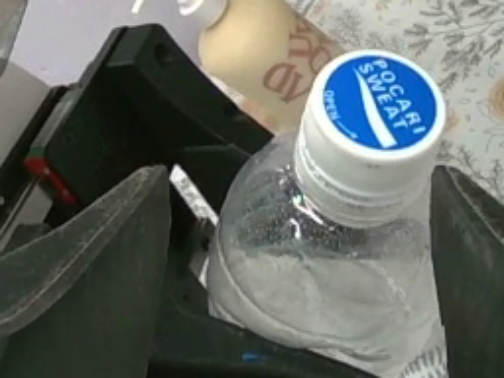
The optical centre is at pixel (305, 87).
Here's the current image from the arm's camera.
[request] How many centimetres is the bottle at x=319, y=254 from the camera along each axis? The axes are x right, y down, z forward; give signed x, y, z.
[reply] 0.3, 4.1, 19.1
